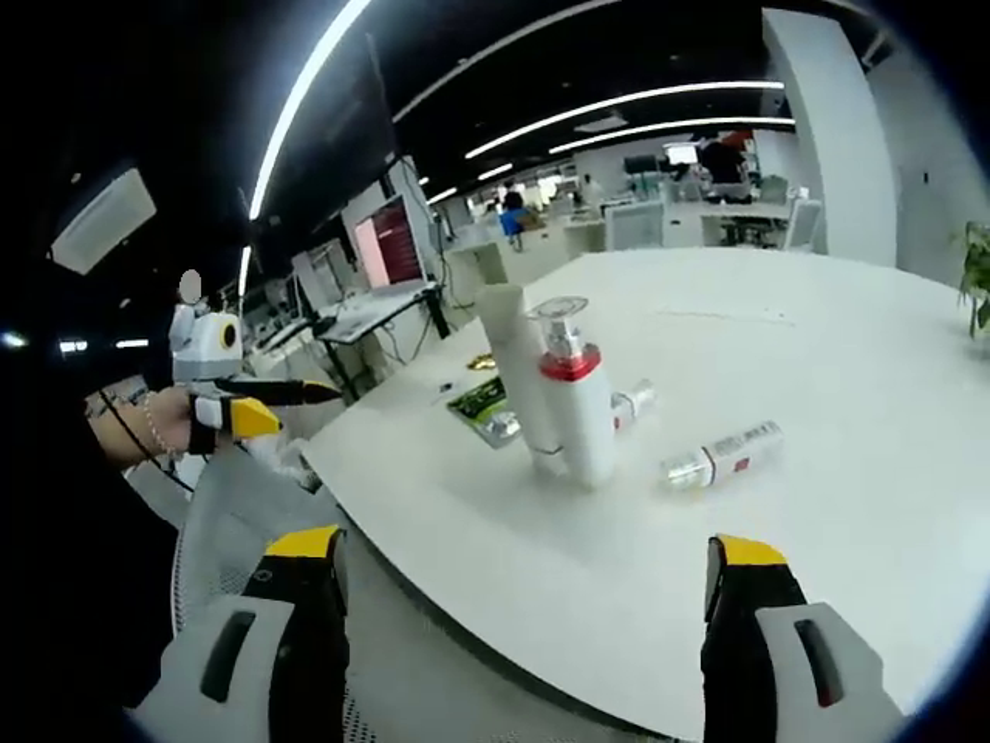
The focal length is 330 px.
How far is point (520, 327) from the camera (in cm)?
23.5
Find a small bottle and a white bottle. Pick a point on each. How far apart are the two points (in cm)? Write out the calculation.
Small bottle: at (706, 465), depth ~ 22.8 cm
White bottle: at (576, 383), depth ~ 22.4 cm
Difference across the image ~ 13.2 cm
Depth difference = 22.8 - 22.4 = 0.4 cm
Straight-line distance = sqrt(difference across the image**2 + depth difference**2) = sqrt(13.2**2 + 0.4**2) = 13.2 cm
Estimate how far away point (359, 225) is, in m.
0.819
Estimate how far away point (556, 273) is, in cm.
106.1
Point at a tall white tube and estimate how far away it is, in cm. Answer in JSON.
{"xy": [514, 339], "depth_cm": 24.5}
